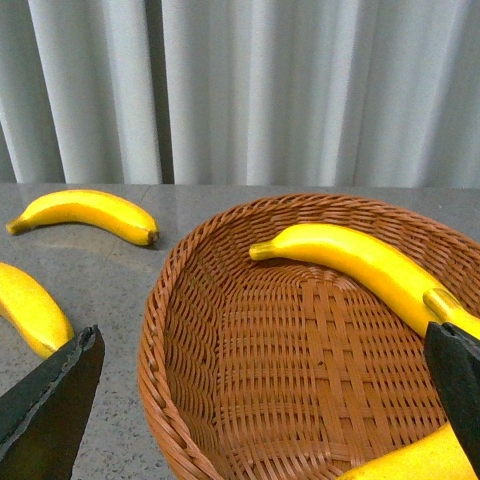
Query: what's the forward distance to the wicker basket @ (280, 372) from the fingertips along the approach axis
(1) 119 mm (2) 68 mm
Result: 1
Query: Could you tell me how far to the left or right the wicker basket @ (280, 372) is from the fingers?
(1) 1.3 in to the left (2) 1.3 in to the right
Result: 2
